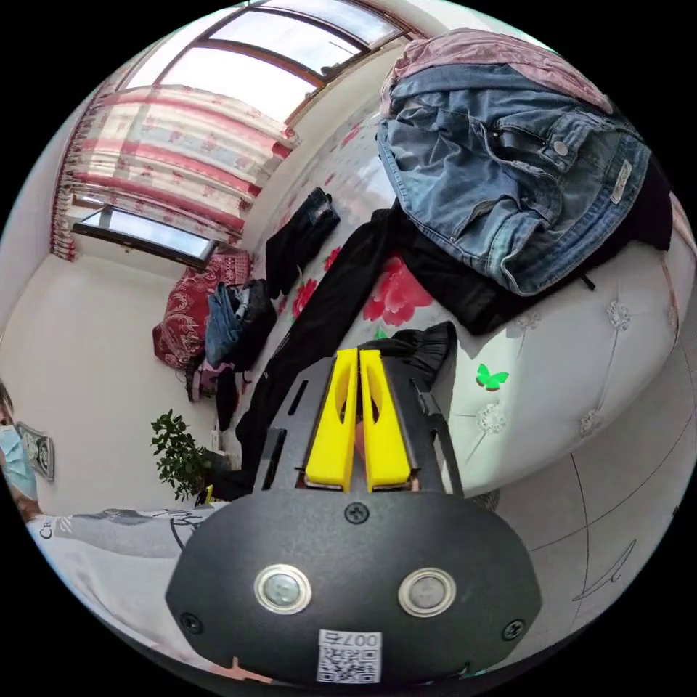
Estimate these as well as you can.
Hey, which is nearer the camera, the spot at <420, 451> or the spot at <449, 343>?
1) the spot at <449, 343>
2) the spot at <420, 451>

2

Estimate depth: the spot at <194, 228>.
1) 130 cm
2) 275 cm
3) 189 cm
4) 400 cm

1

Determine whether the spot at <404, 448> is located at a distance greater than 3.9 cm from the camera.
1) No
2) Yes

2

